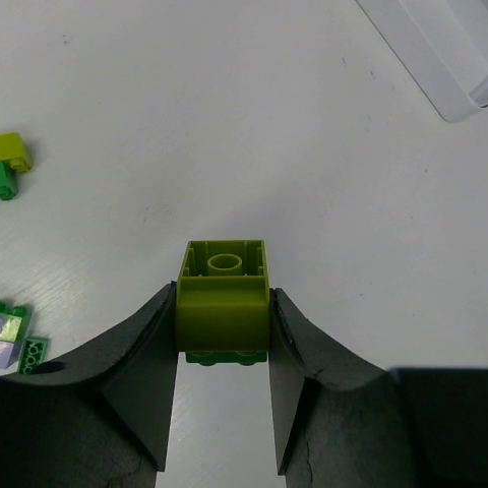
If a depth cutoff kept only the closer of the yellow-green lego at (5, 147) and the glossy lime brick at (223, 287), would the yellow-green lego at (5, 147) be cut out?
yes

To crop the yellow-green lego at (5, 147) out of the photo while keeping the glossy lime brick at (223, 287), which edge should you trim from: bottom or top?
top

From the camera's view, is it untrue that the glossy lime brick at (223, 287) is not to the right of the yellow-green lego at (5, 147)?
yes

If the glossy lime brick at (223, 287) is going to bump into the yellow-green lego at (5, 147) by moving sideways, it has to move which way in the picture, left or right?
left

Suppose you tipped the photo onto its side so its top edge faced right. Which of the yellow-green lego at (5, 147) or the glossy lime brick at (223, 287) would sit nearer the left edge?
the glossy lime brick

